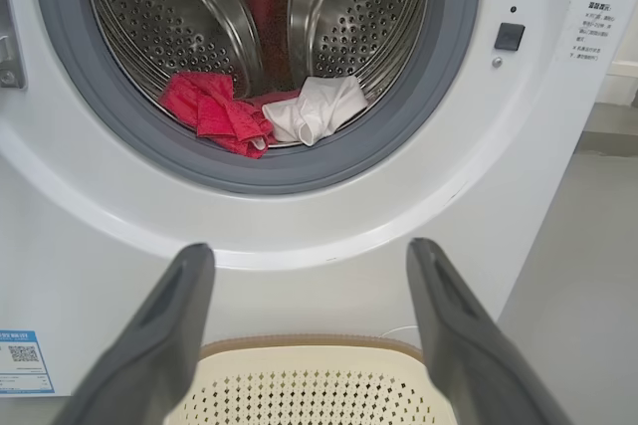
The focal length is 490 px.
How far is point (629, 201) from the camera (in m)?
1.11
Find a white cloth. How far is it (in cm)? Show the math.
Pixel: (306, 117)
Edges: (274, 134), (358, 82)
Size in the image = √((358 − 274)² + (134 − 82)²) = 99 px
Actual size ≈ 10.6 cm
Distance = focal length × actual size / size in the image = 490 × 10.6 / 99 = 52.5 cm
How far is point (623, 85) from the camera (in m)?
1.47
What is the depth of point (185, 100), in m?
0.51
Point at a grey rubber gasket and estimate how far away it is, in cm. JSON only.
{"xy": [297, 169], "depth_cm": 46.6}
